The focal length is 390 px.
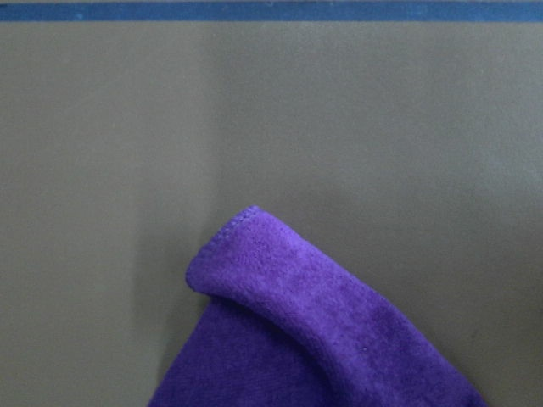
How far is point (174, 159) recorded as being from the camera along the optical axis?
0.192 metres

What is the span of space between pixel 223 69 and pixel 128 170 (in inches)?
2.68

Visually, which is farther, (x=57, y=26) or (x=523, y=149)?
(x=57, y=26)

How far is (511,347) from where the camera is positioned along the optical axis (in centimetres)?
17.5

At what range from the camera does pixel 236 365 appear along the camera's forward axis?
14.8 cm

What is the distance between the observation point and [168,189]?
0.628 ft

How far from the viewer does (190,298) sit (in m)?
0.187

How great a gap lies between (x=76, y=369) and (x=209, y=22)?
7.16 inches

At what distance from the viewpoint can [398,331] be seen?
0.161m

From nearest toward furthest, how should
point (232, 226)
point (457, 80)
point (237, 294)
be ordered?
1. point (237, 294)
2. point (232, 226)
3. point (457, 80)

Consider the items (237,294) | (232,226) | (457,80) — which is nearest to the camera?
(237,294)

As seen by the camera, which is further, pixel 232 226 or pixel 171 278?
pixel 171 278

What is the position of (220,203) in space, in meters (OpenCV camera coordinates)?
(-0.025, 0.001, 0.189)

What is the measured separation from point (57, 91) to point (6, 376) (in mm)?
144

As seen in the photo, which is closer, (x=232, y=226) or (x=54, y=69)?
(x=232, y=226)

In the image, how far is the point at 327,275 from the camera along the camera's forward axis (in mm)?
161

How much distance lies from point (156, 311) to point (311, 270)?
0.266 ft

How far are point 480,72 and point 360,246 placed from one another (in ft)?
0.325

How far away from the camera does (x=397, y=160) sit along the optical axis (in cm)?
18.4

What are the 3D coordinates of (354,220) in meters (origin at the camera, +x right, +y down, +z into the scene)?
(0.038, 0.008, 0.184)

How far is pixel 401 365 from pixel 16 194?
0.198 m

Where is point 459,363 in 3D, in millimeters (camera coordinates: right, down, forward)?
(84, 73, 177)

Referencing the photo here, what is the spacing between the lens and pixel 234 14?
0.194 m
